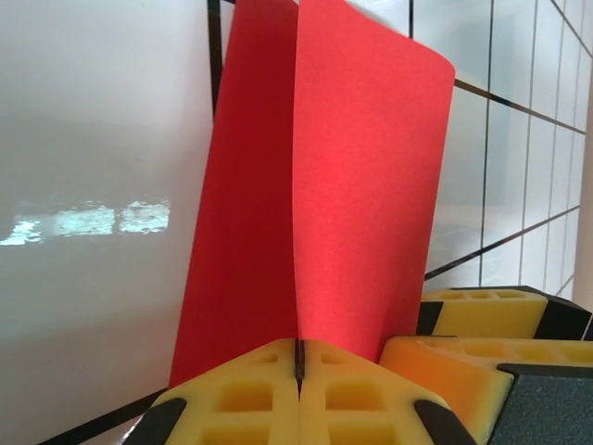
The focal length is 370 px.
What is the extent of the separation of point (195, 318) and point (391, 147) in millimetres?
87

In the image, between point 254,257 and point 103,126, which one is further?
point 254,257

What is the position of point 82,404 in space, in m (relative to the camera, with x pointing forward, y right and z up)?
(0.077, -0.045, -0.038)

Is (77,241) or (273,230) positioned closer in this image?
(77,241)

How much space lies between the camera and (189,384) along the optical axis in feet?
0.227

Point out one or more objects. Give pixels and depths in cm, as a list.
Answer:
- red paper [363,176]: 12.3 cm

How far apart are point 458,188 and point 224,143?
0.157 meters

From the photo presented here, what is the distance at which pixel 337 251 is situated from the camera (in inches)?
4.66

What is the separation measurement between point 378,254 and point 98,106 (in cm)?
9.6

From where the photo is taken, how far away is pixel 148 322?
86 mm

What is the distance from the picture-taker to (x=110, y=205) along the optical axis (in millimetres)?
78

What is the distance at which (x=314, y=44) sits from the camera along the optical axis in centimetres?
10.6

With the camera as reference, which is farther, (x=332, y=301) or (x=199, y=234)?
(x=332, y=301)

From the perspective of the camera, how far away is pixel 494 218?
10.04 inches

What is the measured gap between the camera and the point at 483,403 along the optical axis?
0.092 meters

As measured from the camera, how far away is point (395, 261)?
135 millimetres

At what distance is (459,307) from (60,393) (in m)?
0.137

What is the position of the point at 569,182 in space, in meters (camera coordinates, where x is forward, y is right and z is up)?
(0.450, 0.341, 0.053)
